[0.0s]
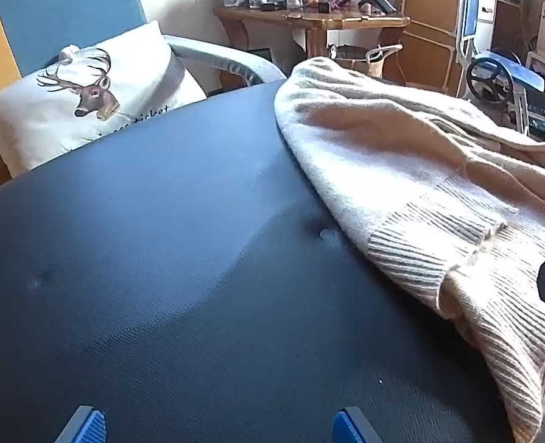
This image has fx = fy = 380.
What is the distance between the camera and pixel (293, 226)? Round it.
I'd say 33 cm.
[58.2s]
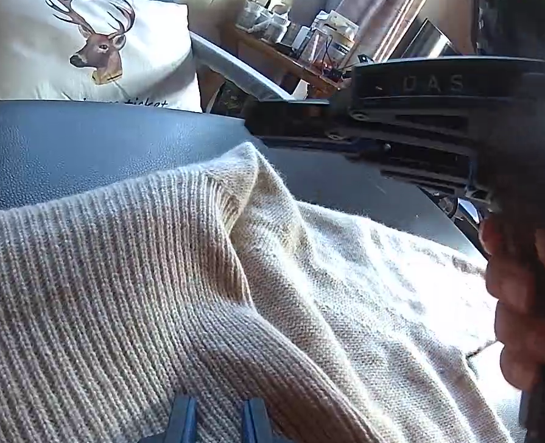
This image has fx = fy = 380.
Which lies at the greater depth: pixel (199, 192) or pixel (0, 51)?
The more distant is pixel (0, 51).
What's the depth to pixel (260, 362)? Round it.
The camera is 12 cm from pixel (260, 362).
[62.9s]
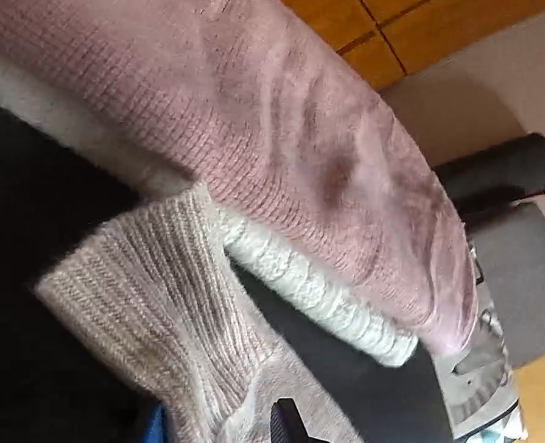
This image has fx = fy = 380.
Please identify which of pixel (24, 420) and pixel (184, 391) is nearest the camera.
That would be pixel (24, 420).
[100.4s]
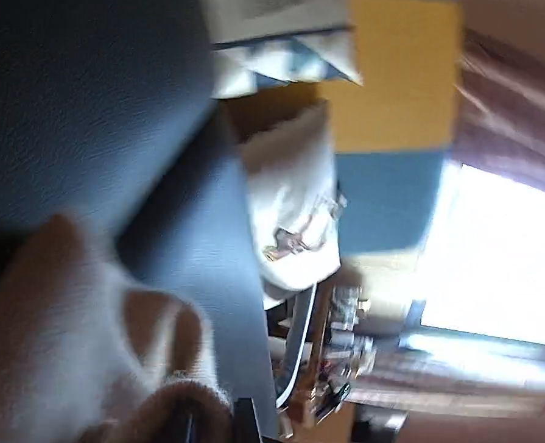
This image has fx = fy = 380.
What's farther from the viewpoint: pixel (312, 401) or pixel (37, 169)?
Pixel (312, 401) is the farther one.
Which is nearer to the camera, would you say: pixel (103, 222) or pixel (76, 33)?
That would be pixel (76, 33).
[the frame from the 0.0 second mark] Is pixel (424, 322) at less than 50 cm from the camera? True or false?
True
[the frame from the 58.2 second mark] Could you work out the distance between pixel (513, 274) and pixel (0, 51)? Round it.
Somewhere around 64 cm.
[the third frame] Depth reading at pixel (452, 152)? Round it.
That's 112 cm.
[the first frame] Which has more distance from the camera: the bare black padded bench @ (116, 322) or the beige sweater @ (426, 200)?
Looks like the beige sweater.
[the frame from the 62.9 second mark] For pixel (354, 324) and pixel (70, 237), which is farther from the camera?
The farther one is pixel (354, 324).
